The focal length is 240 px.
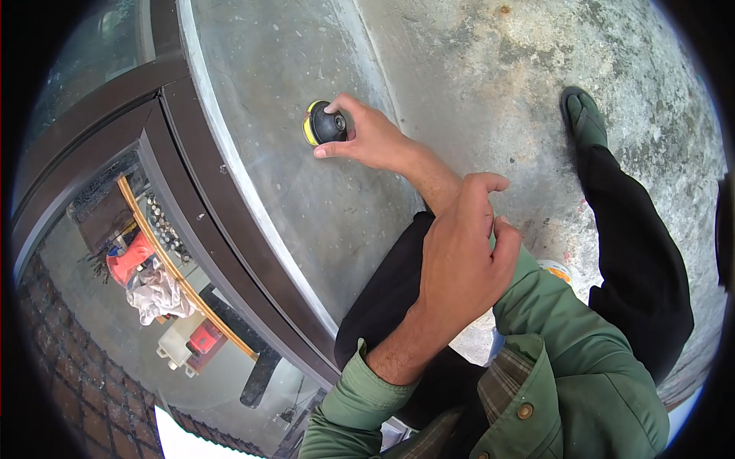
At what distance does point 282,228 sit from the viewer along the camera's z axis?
0.287m

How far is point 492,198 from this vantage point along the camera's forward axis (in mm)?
587

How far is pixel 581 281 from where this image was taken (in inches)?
22.19

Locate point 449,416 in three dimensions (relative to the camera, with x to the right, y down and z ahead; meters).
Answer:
(0.122, 0.291, 0.274)

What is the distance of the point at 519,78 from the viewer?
0.366 meters

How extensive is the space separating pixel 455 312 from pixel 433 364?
309 mm

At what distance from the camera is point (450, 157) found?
0.579 metres

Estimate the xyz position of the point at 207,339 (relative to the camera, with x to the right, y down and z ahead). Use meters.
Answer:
(-0.429, 0.279, 0.455)

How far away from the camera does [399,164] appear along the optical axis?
0.292m

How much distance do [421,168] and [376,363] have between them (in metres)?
0.237

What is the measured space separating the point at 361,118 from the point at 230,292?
29.2 centimetres

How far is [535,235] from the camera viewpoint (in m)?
0.578

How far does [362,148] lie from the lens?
0.997ft

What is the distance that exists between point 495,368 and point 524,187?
498mm

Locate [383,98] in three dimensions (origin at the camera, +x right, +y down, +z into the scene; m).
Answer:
(0.025, -0.328, 0.512)

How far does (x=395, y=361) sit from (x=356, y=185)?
1.027ft

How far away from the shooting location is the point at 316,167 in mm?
337
